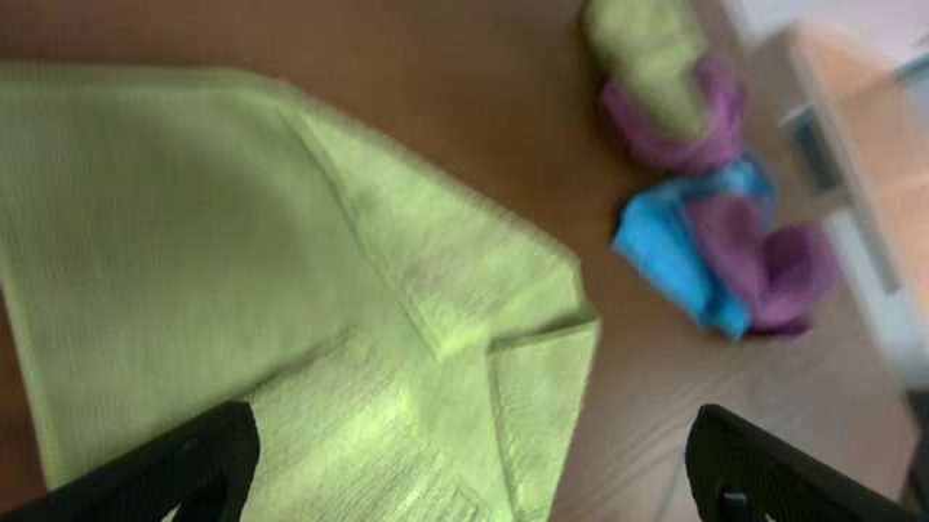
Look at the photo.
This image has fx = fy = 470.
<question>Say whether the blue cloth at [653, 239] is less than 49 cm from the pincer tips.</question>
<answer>yes</answer>
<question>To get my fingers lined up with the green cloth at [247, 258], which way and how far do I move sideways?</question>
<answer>left by 10.6 cm</answer>
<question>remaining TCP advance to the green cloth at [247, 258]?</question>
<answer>13.3 cm</answer>
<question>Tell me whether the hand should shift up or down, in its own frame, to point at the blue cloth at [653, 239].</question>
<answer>down</answer>
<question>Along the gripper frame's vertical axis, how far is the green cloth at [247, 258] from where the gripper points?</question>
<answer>down by 2.6 cm</answer>
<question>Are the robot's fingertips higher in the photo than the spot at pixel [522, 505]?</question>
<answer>yes</answer>
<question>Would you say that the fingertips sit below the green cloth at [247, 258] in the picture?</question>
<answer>yes</answer>
